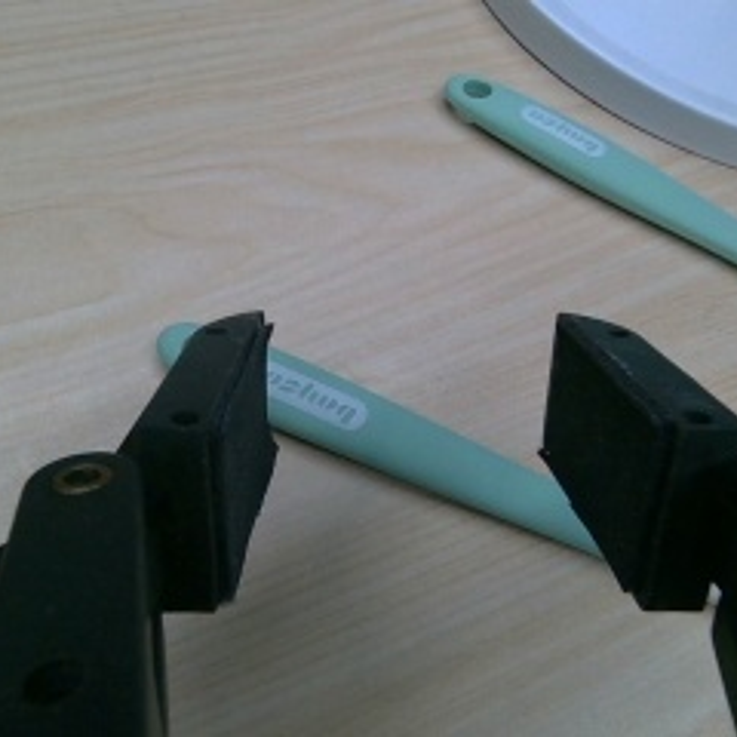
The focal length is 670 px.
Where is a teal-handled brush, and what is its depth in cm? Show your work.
Position in the image: (323, 406)
Edge pixels: (418, 484), (443, 428)
Span in the image = √((443 − 418)² + (484 − 428)²) = 61 px
Actual span ≈ 1.2 cm
Depth = focal length × actual span ÷ span in the image = 670 × 1.2 ÷ 61 = 13.2 cm
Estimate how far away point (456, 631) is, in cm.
12.2
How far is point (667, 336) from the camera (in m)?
0.159
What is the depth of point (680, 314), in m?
0.163
